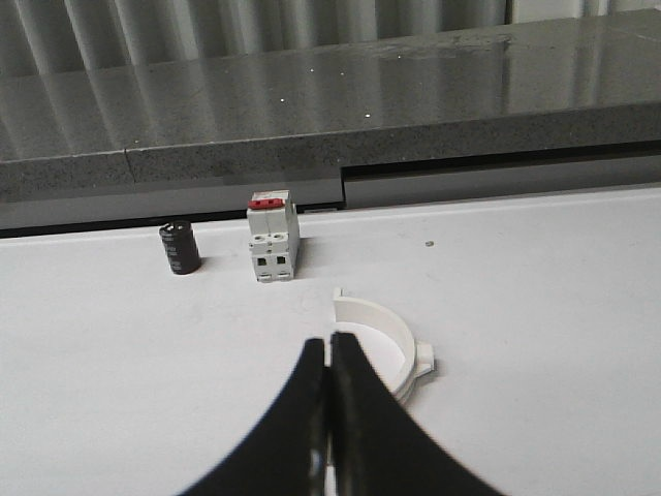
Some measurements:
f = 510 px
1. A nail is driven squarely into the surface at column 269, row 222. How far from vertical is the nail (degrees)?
89 deg
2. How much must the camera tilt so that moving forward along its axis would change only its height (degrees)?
60 deg
